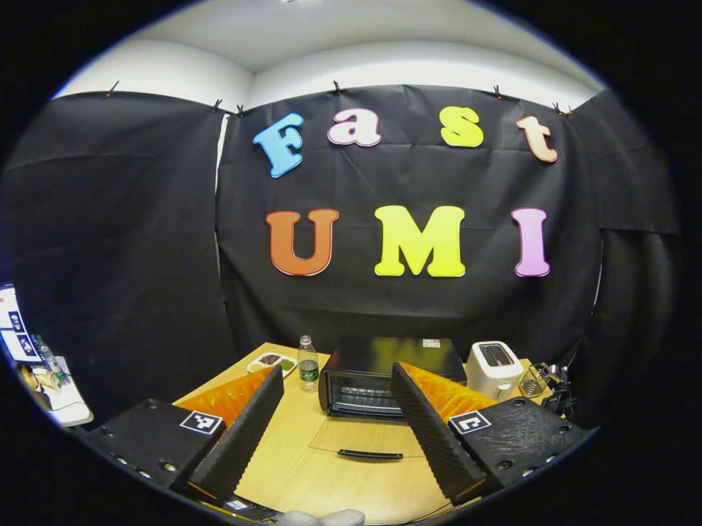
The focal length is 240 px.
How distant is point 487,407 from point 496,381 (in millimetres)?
494

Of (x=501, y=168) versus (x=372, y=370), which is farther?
(x=501, y=168)

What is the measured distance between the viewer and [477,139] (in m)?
0.72

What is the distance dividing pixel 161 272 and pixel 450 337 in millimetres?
1120

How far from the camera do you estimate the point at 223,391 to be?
0.294ft

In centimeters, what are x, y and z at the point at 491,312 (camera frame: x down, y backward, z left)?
(20.0, -72.5, -51.3)

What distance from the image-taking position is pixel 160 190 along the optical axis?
0.64 meters

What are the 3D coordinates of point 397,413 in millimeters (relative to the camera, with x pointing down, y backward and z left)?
(410, -446, -117)

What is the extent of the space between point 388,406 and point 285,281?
2.114ft

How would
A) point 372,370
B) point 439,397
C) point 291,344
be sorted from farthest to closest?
point 291,344 → point 372,370 → point 439,397

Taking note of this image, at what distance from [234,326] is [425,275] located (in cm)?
87.5

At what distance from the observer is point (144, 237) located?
601 millimetres

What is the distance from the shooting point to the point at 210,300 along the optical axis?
0.86 m

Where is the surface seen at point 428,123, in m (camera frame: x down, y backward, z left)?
(-0.645, -0.748, -0.322)

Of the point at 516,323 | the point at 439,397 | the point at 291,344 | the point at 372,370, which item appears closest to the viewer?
the point at 439,397

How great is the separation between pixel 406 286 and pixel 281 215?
22.48 inches

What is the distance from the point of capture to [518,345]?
0.70 m

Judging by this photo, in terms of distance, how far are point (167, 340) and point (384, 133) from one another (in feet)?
4.21

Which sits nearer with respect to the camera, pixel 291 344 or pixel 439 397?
pixel 439 397

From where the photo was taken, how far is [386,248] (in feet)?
2.70

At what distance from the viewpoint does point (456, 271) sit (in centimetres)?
76.9

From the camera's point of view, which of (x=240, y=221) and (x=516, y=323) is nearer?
(x=516, y=323)

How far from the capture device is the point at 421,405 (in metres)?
0.09
